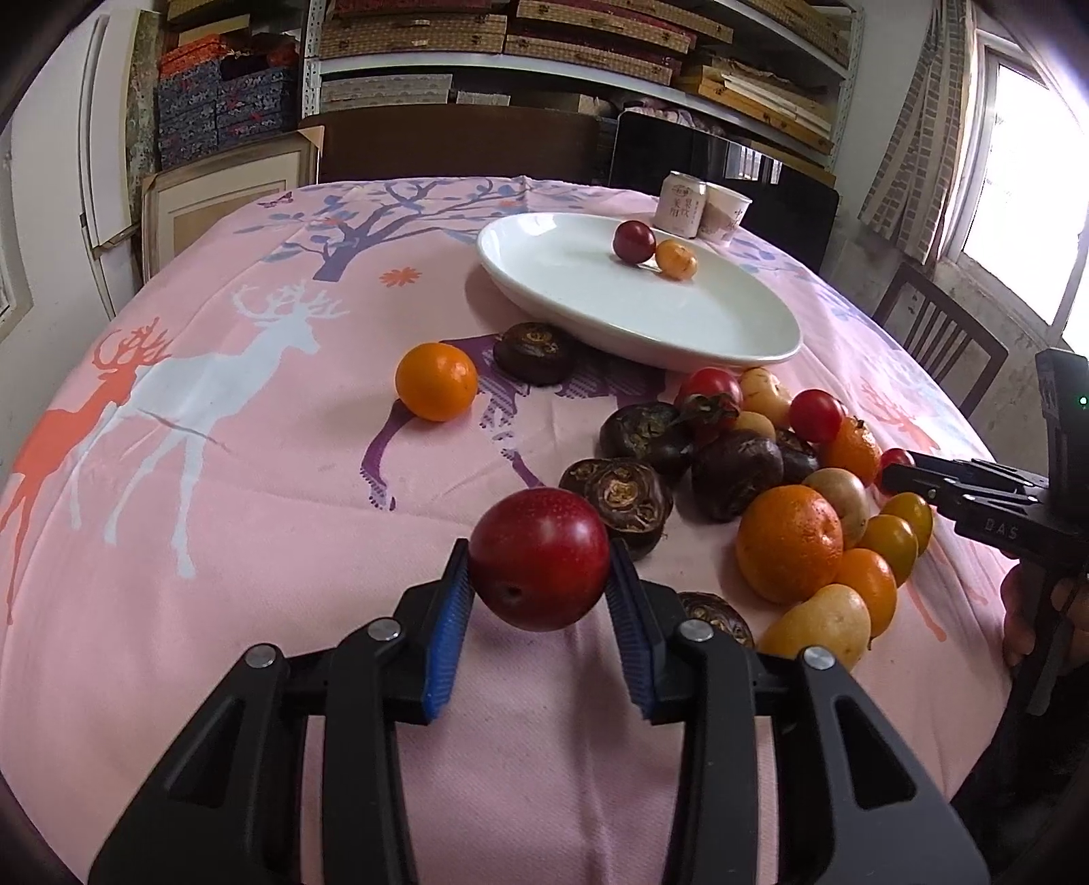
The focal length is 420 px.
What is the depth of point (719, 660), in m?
0.06
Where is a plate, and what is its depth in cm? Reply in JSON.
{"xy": [553, 262], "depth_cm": 32.8}
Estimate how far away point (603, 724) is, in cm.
10.7
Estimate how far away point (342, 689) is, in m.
0.06
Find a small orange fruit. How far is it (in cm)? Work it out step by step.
Position in the image: (436, 376)
Edges: (398, 364), (473, 398)
Span in the image = sqrt((473 - 398)**2 + (398 - 364)**2) = 82 px
True span ~ 3.7 cm
Depth = focal length * true span / span in the image = 420 * 3.7 / 82 = 19.0 cm
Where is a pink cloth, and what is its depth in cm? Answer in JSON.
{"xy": [255, 495], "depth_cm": 14.2}
